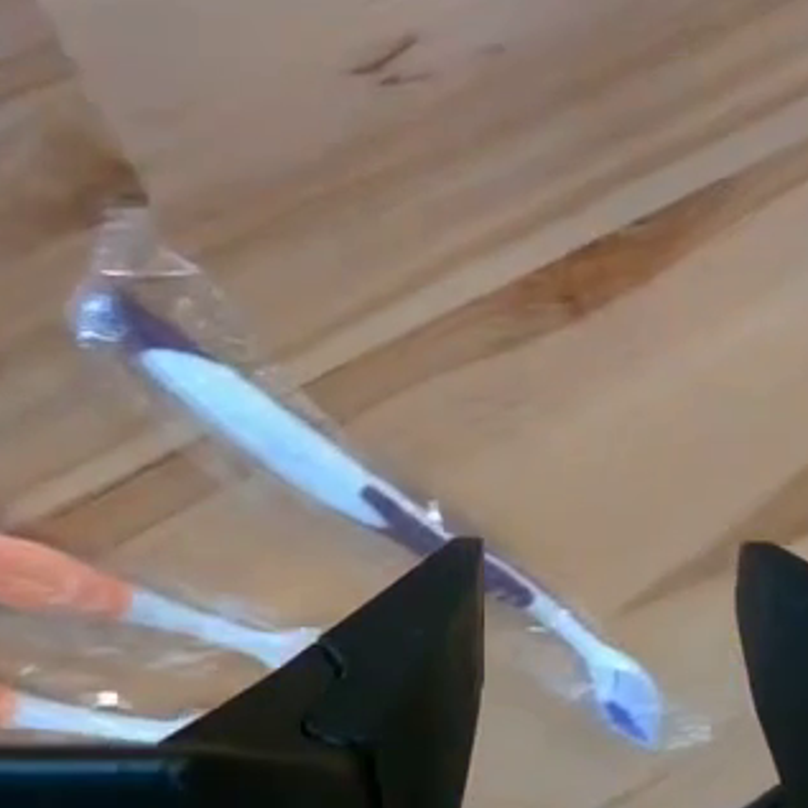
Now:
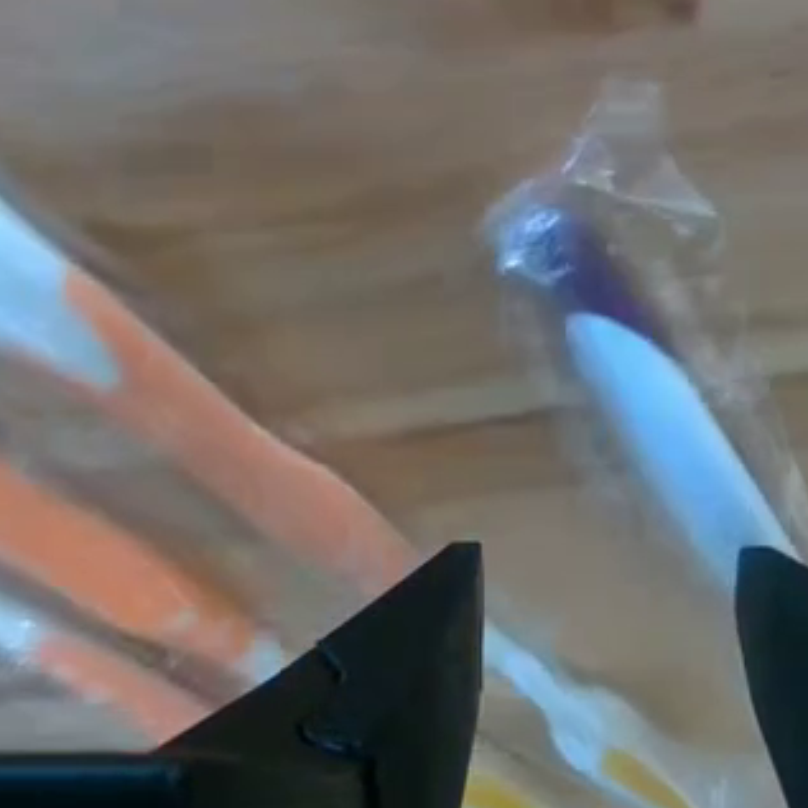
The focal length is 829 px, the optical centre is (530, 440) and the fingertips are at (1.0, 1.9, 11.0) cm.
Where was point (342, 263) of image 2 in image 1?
out of view
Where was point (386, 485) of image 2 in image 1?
[79, 541]
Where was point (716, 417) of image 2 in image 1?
[280, 402]
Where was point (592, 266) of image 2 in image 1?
[138, 319]
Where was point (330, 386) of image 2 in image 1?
[7, 487]
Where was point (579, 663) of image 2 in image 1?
[268, 614]
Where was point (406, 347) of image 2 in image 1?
[51, 437]
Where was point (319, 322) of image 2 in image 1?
out of view
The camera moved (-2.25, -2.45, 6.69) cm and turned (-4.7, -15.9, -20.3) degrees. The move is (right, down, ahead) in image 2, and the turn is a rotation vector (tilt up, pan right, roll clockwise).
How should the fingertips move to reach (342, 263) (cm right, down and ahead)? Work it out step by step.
In image 1: out of view, so can't triangulate
Depth by eye ≈ 9.6 cm
Right of the camera = (x − centre x) × depth / focal length = (342 − 530) × 9.6 / 829 = -2.2 cm
Down from the camera = (y − centre y) × depth / focal length = (263 − 440) × 9.6 / 829 = -2.0 cm
Offset = (right, down, depth) − fingertips = (-2.2, -2.0, 9.6) − (1.0, 1.9, 11.0) = (-3.2, -3.9, -1.4) cm
If I closed now, would that point be between the fingertips? no
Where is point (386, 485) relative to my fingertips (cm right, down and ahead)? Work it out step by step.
In image 1: (79, 541)
Lens distortion: small
Without the rotation = (79, 541) rotated by (4.7, 15.9, 20.3) degrees = (345, 359)
Shift in y = 359 − 485 = -126 px
Pixels from centre = 359 − 440 = -81 px
Depth = (focal length × move down − pixels from centre × move ahead) / shift = (829 × (-2.45) − (-81) × 6.69) / (-126) = (-2031.05 − (-541.89)) / (-126) = -1489.16 / (-126) = 11.8 cm
Right of the camera = (x − centre x) × depth / focal length = (386 − 530) × 11.8 / 829 = -2.0 cm
Down from the camera = (y − centre y) × depth / focal length = (485 − 440) × 11.8 / 829 = 0.6 cm
Offset = (right, down, depth) − fingertips = (-2.0, 0.6, 11.8) − (1.0, 1.9, 11.0) = (-3.0, -1.3, 0.8) cm
If I closed now, would that point be between the fingertips? maybe
